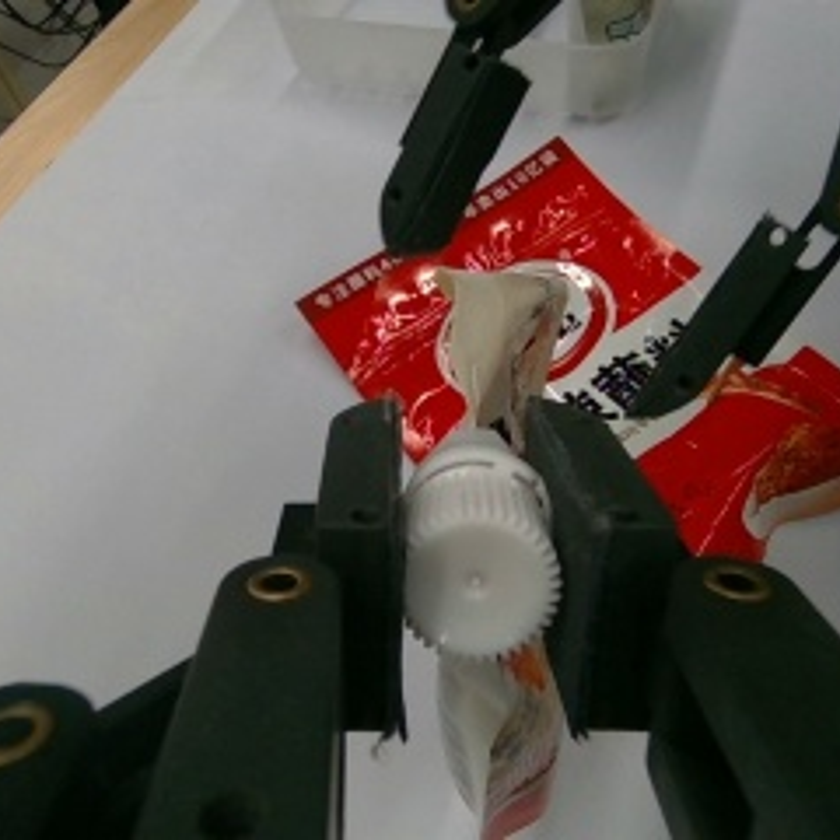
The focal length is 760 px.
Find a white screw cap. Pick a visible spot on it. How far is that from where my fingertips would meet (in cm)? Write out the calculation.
Where the fingertips would meet: pixel (447, 470), depth ≈ 11.4 cm
White screw cap: pixel (481, 554), depth ≈ 8.6 cm
Forward = object depth - fingertip depth = 8.6 - 11.4 = -2.8 cm
Right of the fingertips ≈ 0.2 cm
Down from the fingertips ≈ 0.8 cm
Total distance = sqrt(forward^2 + right^2 + down^2) = sqrt((-2.8)^2 + 0.2^2 + 0.8^2) = 2.9 cm
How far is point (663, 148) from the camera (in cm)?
39.5
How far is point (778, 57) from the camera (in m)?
0.42
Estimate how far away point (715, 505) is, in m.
0.27
